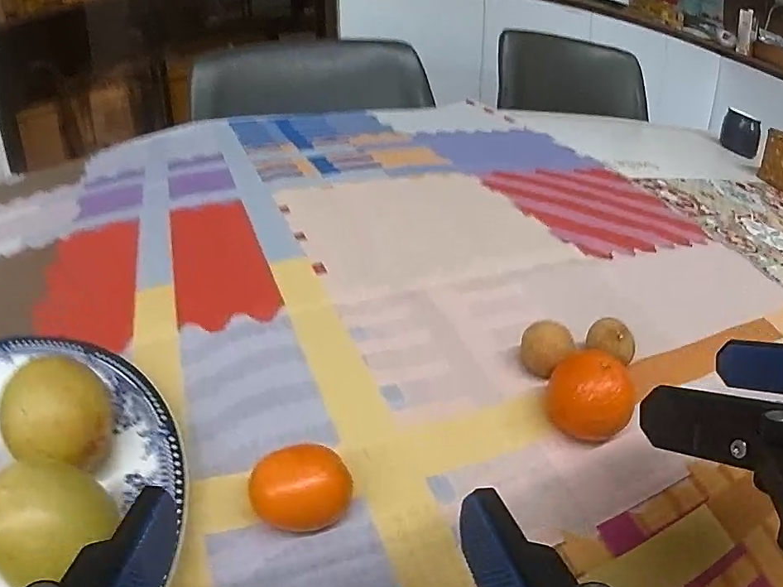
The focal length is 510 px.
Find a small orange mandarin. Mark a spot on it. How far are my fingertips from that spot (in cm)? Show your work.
Where the fingertips would meet: at (317, 497), depth ≈ 13.1 cm
Small orange mandarin: at (301, 487), depth ≈ 16.2 cm
Ahead = object depth - fingertip depth = 16.2 - 13.1 = 3.1 cm
Right of the fingertips ≈ -0.5 cm
Down from the fingertips ≈ 0.5 cm
Total distance = sqrt(ahead^2 + right^2 + down^2) = sqrt(3.1^2 + (-0.5)^2 + 0.5^2) = 3.2 cm
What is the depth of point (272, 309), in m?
0.280
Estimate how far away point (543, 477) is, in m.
0.188
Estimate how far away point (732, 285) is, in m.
0.300
